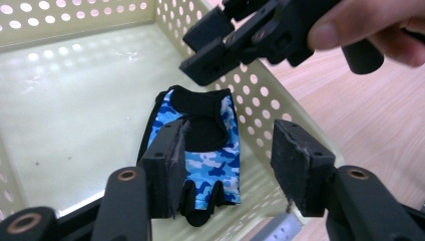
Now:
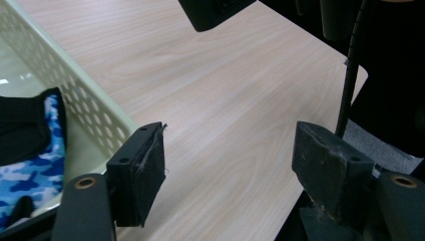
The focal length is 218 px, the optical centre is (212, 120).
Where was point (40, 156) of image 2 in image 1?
[225, 149]
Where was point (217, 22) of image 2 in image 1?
moved
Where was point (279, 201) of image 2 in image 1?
hidden
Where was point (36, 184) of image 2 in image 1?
[224, 172]
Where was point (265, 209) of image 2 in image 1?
hidden
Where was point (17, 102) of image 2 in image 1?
[202, 98]
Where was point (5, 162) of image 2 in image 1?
[199, 148]
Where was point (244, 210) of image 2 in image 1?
hidden
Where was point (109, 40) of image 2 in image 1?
hidden
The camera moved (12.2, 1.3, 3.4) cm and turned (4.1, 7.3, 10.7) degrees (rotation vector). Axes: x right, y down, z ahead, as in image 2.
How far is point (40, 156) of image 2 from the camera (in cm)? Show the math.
Match in image 1: (225, 149)
Lens distortion: small
With the camera's turn undone = (225, 149) rotated by (-4.1, -7.3, -10.7) degrees = (204, 165)
Shift in x = 204 - 40 = 164 px
Pixels from centre = 204 - 212 = -8 px
Depth = (focal length * move right - pixels from centre * move ahead) / shift = (218 * 12.2 - (-8) * 3.4) / 164 = (2659.6 - (-27.2)) / 164 = 2686.8 / 164 = 16.4 cm
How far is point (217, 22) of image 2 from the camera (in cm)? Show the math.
Match in image 1: it moved, so can't triangulate
Depth by eye ~ 13.0 cm
